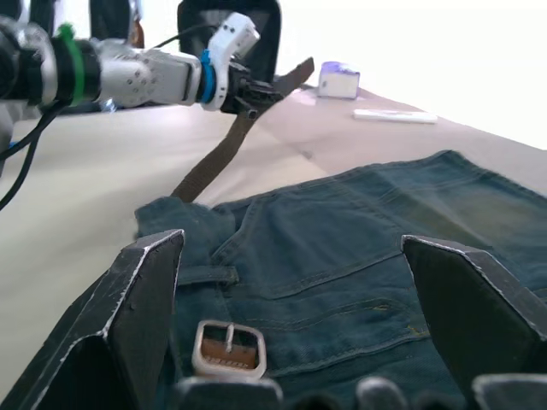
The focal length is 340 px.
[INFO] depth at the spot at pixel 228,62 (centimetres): 38.9
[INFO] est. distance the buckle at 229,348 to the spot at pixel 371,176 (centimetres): 30.9
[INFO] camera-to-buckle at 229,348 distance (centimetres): 19.6
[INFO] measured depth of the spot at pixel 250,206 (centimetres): 36.1
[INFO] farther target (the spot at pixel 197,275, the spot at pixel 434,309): spot at pixel 197,275
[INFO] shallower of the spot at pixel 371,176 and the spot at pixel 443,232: spot at pixel 443,232
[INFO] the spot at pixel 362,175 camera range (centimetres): 43.7
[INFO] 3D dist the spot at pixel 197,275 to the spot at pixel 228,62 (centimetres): 25.9
